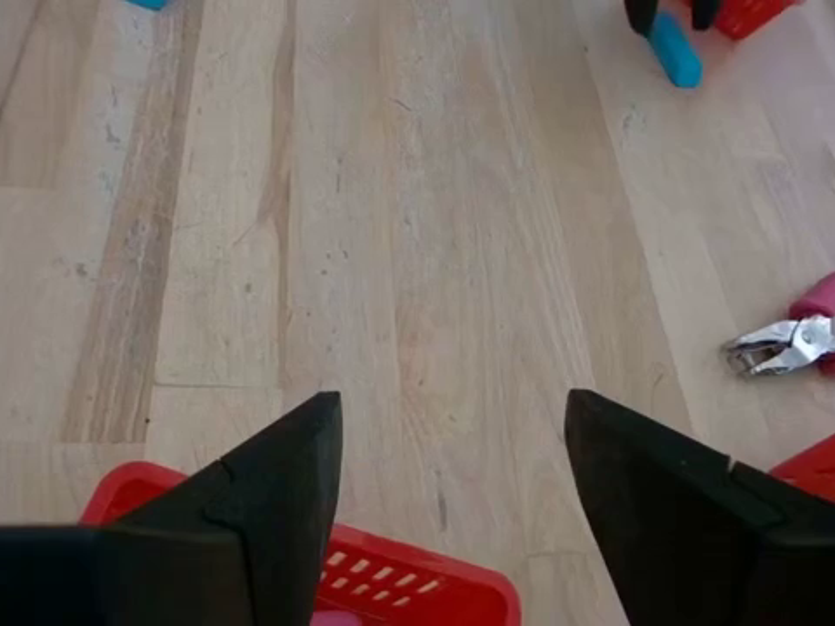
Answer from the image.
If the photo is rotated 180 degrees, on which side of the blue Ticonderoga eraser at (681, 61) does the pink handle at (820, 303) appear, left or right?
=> left
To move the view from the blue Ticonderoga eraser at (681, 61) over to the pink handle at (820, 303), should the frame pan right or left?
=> right
